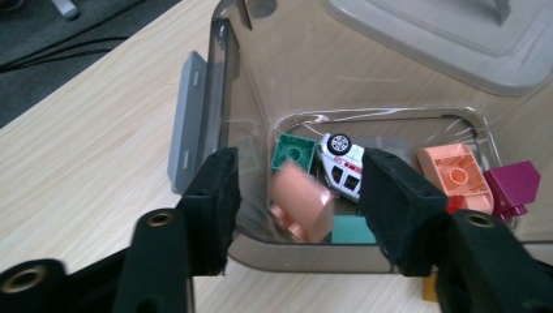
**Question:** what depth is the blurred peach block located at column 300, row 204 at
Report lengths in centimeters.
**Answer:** 19.3 centimeters.

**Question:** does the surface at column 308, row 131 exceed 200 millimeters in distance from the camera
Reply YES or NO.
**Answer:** YES.

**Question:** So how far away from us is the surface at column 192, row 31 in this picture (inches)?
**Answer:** 13.2 inches.

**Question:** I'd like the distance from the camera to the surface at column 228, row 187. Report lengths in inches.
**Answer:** 3.3 inches.

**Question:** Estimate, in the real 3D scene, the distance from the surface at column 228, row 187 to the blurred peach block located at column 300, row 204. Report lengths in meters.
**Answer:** 0.115 meters.

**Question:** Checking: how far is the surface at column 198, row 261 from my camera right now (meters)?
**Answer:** 0.077 meters.

